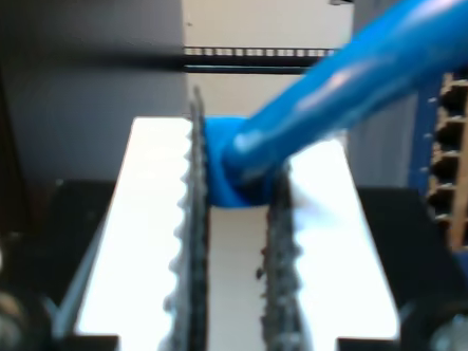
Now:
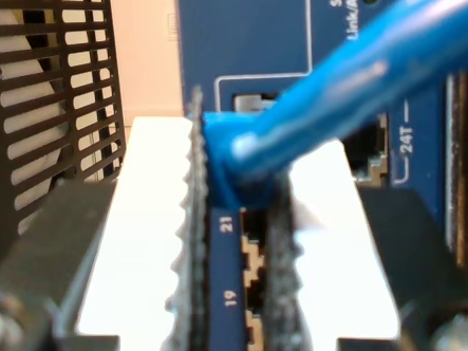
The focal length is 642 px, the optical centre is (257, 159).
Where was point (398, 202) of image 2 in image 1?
on the gripper
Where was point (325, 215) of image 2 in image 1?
moved
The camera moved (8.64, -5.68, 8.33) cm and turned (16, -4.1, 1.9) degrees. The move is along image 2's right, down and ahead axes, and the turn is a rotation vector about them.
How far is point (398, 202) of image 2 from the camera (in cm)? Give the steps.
Match in image 1: it moves with the camera, so can't triangulate
Depth ~ 9.0 cm
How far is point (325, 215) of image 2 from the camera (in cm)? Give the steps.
Match in image 1: it moved, so can't triangulate
Depth ~ 8.6 cm
